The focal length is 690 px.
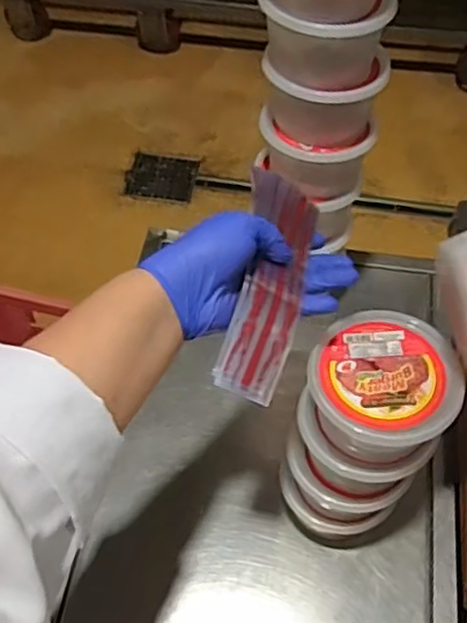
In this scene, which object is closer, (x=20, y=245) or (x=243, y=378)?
(x=243, y=378)

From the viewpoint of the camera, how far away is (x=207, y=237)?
0.45 metres

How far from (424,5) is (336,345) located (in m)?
2.22

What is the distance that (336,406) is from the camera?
50.6 centimetres

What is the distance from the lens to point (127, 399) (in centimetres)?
41.9

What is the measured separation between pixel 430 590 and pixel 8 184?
1.91m

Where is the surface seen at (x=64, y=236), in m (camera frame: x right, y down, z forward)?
(-0.506, -0.218, 2.137)

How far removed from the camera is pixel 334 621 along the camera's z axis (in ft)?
2.11

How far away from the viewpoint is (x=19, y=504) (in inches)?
13.66

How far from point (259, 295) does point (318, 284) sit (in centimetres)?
5.0

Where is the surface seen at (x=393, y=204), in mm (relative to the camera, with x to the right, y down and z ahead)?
(502, -328, 2147)

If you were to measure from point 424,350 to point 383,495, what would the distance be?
5.72 inches

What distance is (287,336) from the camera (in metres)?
0.48

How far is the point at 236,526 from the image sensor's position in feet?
2.29

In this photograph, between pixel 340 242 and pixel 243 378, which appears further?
pixel 340 242

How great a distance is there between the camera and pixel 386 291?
0.88 meters

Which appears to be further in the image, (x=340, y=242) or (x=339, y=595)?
(x=340, y=242)

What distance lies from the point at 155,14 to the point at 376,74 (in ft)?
6.76

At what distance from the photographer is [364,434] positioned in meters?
0.50

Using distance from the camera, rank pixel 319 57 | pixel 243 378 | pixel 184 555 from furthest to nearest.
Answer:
pixel 184 555 > pixel 319 57 > pixel 243 378

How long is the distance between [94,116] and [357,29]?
6.121 ft

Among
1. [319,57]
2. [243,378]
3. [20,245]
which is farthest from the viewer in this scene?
[20,245]

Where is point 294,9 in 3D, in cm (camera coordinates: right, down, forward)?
(5.1, -24.6, 58.7)
